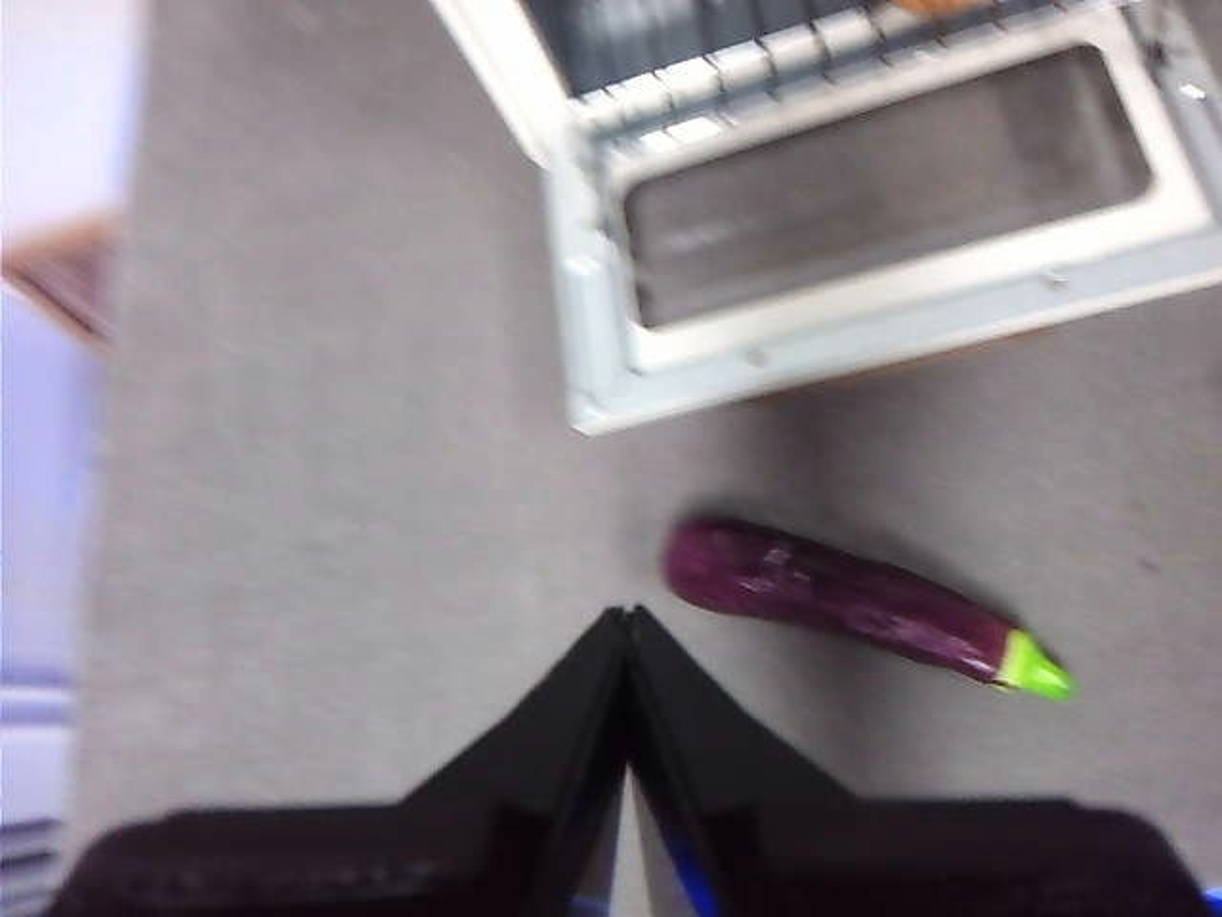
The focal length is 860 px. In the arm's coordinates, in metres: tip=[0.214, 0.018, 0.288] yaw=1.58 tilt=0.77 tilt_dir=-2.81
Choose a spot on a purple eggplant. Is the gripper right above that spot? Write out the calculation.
Purple eggplant: at (841, 597)
Spot straight below the gripper: (818, 747)
Error right in the picture: about 0.019 m
Error up in the picture: about 0.056 m
Picture right, in the arm's axes = (cos(yaw), sin(yaw)) = (cos(1.58), sin(1.58)) = (-0.009, 1.000)
Picture up, in the arm's axes = (-sin(yaw), cos(yaw)) = (-1.000, -0.009)
Move = error right * picture right + error up * picture up = 0.019 * (-0.009, 1.000) + 0.056 * (-1.000, -0.009) = (-0.056, 0.018) m
New position = tip + move = (0.214, 0.018) + (-0.056, 0.018) = (0.158, 0.036) m
Distance to move = sqrt((-0.056)^2 + 0.018^2) = 0.059 m
Lined up (within 0.02 m)? 0.059 >= 0.02, so no
